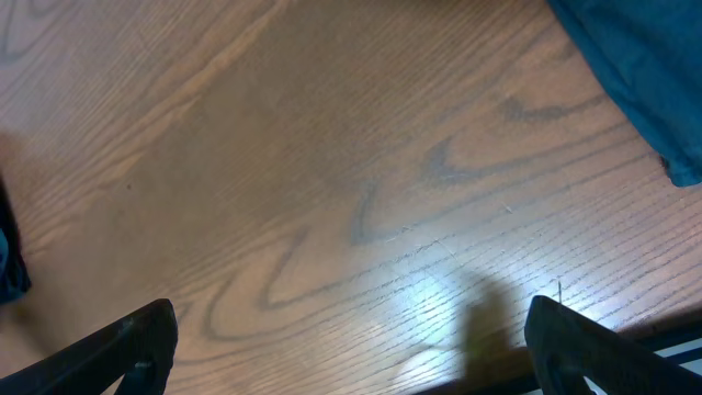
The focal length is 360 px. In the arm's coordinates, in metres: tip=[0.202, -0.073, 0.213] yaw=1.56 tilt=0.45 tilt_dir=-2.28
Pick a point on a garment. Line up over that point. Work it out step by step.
Garment: at (637, 37)
Going straight down, the gripper lands at: (440, 200)
Error right in the image ≈ 0.124 m
Error up in the image ≈ 0.118 m
Image right, in the arm's axes = (cos(yaw), sin(yaw)) = (cos(1.56), sin(1.56)) = (0.011, 1.000)
Image up, in the arm's axes = (-sin(yaw), cos(yaw)) = (-1.000, 0.011)
Move = error right × image right + error up × image up = 0.124 × (0.011, 1.000) + 0.118 × (-1.000, 0.011) = (-0.117, 0.125) m
Target = tip + move = (0.202, -0.073) + (-0.117, 0.125) = (0.085, 0.052) m
Length of the move = √((-0.117)² + 0.125²) = 0.171 m
Lined up before the move (within 0.02 m)? 0.171 ≥ 0.02, so no
